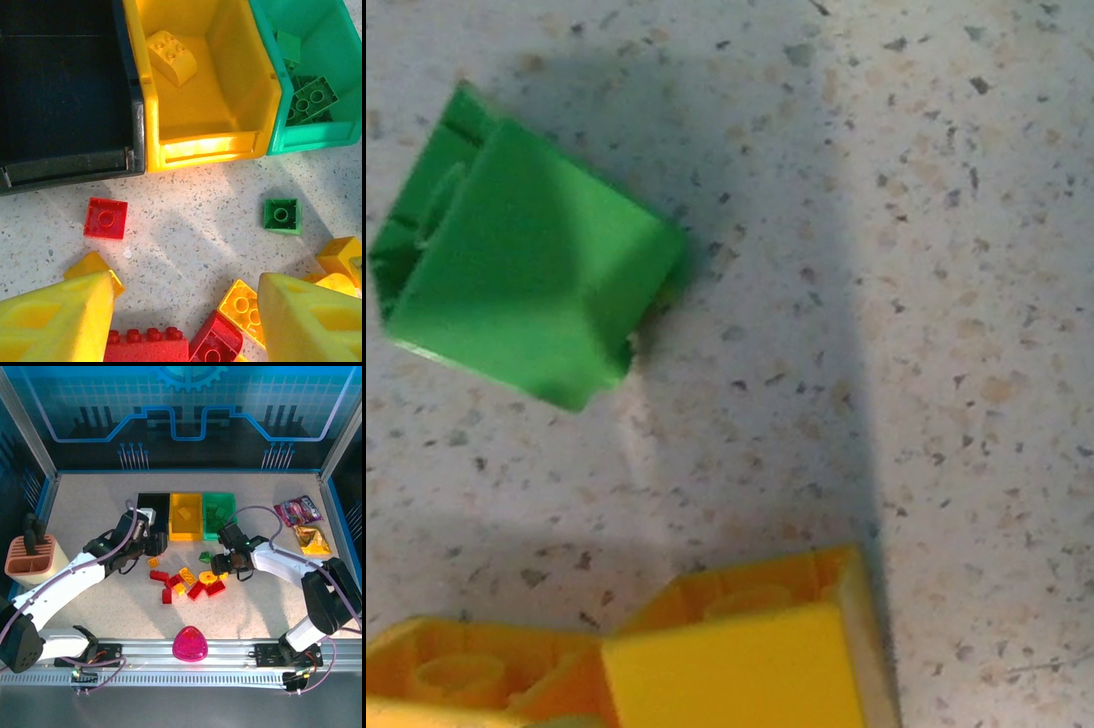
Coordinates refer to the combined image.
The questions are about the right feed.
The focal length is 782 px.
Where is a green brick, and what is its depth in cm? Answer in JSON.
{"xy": [527, 249], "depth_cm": 10.0}
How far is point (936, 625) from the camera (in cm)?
12.7
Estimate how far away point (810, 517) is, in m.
0.127
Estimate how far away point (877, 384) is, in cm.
12.3
